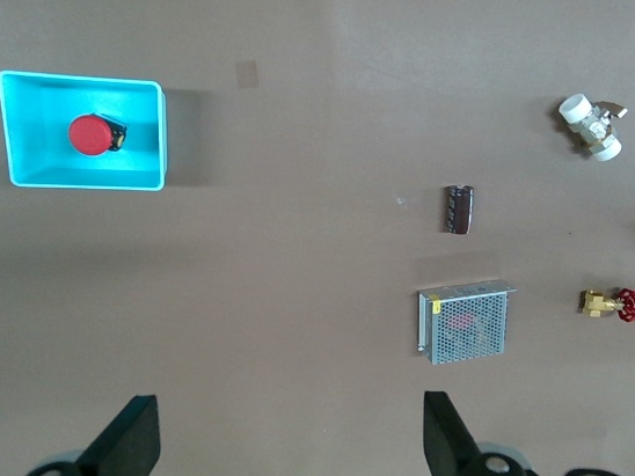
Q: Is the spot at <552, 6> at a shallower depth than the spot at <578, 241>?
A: Yes
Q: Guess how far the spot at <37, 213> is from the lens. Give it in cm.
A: 51.7 centimetres
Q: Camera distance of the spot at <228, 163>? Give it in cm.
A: 53.7 centimetres
